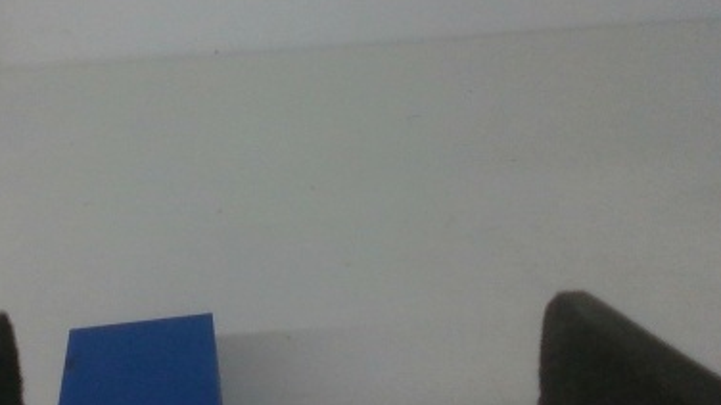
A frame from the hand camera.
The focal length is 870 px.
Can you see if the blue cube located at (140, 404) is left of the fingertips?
Yes
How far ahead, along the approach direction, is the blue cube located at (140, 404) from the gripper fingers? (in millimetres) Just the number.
130
